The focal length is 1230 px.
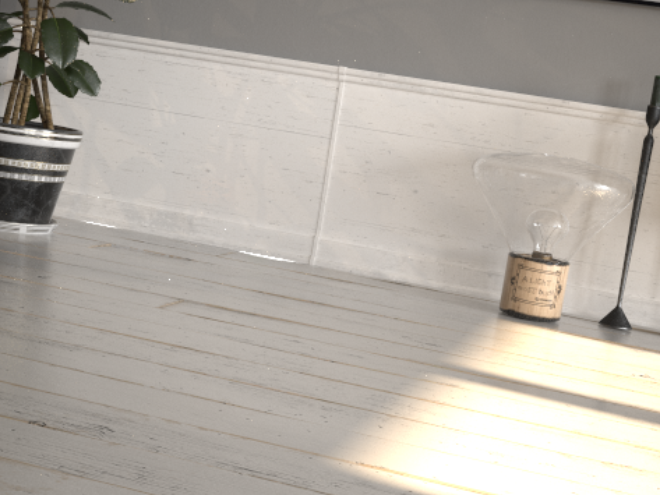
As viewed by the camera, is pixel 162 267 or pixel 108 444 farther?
pixel 162 267

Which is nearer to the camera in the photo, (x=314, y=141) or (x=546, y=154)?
(x=546, y=154)

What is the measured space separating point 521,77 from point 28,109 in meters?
1.44

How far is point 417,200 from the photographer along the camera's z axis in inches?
143

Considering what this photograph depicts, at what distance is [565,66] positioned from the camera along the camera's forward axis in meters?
3.50

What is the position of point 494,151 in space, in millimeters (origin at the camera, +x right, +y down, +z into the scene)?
(477, -279, 3568)

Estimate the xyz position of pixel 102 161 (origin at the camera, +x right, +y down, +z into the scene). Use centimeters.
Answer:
(-72, -27, 390)

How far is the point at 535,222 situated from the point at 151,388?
4.94 ft

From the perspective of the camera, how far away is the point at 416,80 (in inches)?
141

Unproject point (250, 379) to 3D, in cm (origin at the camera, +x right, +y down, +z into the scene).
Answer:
(-13, 22, 207)

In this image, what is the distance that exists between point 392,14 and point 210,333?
1.54 metres

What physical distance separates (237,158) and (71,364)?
186cm

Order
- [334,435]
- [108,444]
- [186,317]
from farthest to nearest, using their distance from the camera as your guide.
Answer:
[186,317] > [334,435] > [108,444]

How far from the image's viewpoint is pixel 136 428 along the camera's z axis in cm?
168

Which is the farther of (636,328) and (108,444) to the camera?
(636,328)

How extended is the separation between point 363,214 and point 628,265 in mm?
795

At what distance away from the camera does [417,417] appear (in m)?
2.00

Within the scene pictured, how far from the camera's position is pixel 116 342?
220 cm

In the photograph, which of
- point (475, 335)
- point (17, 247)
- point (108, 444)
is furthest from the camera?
point (17, 247)

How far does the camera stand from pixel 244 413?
185cm

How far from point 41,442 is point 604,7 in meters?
2.41

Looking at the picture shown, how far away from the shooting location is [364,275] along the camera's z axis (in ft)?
12.0

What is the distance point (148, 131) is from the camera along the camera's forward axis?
3.85 meters
